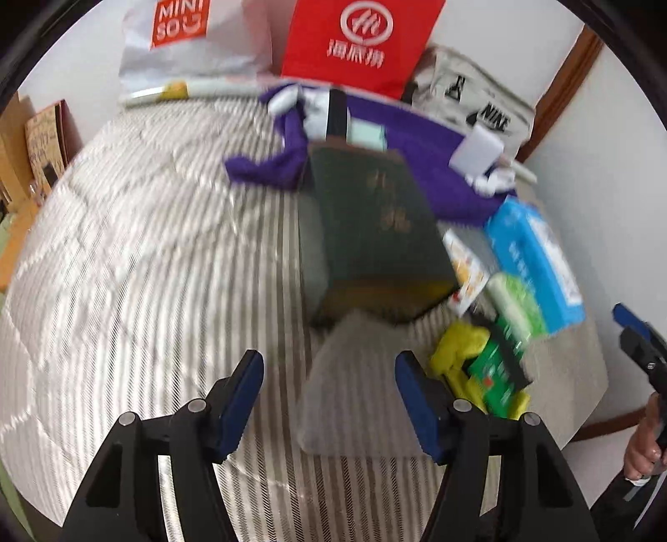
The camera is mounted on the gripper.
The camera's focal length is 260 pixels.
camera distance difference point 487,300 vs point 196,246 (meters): 0.05
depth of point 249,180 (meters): 0.20
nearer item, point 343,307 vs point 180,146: point 343,307
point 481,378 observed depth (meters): 0.15
